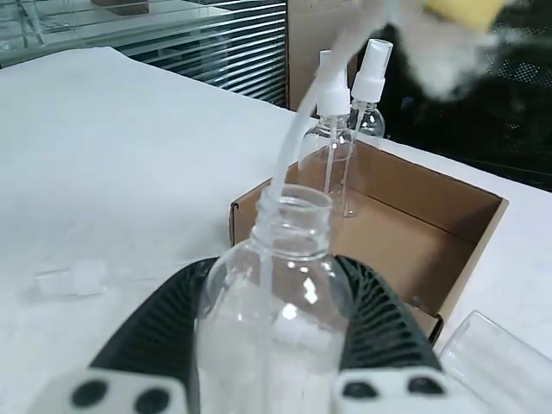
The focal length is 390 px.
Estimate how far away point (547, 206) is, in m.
0.399
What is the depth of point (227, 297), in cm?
11.7
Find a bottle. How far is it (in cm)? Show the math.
Pixel: (366, 121)
Opposite edges: (365, 141), (375, 39)
Size in pixels = √((375 − 365)² + (141 − 39)²) = 102 px
Actual size ≈ 8.0 cm
Distance from the camera = focal length × actual size ÷ size in pixels = 390 × 8.0 ÷ 102 = 30.6 cm
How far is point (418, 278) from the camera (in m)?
0.308
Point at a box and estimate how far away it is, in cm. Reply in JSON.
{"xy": [423, 228], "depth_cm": 35.8}
